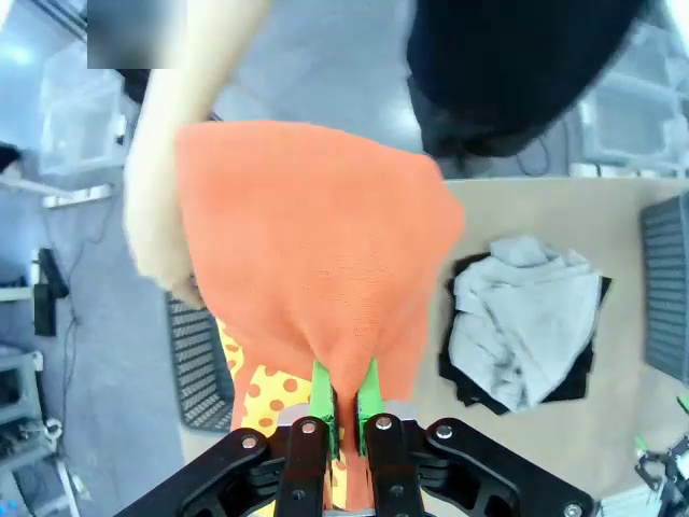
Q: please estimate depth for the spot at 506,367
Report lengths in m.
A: around 0.458 m
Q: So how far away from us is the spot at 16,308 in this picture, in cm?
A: around 172.1 cm
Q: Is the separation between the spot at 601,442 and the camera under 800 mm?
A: yes
